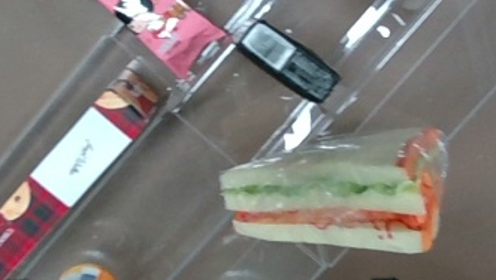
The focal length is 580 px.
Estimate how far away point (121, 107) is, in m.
0.43
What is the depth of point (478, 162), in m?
0.56
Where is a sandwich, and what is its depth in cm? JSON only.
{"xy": [339, 195], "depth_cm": 32.2}
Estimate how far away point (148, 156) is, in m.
0.55
